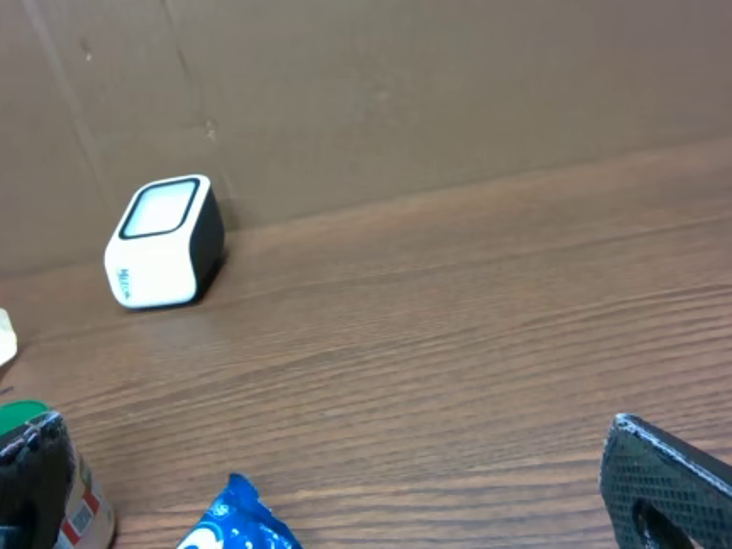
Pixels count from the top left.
An instruction says 'move ___ from the printed barcode at (80, 521) to reach the packet at (239, 524)' in the camera's view. Which word would make it wrong, right or left?
Answer:
Left
Suppose the printed barcode at (80, 521) leans over sideways onto the packet at (239, 524). Which side of the printed barcode at (80, 521) should be propped, right or left, camera's view?
Answer:
Right
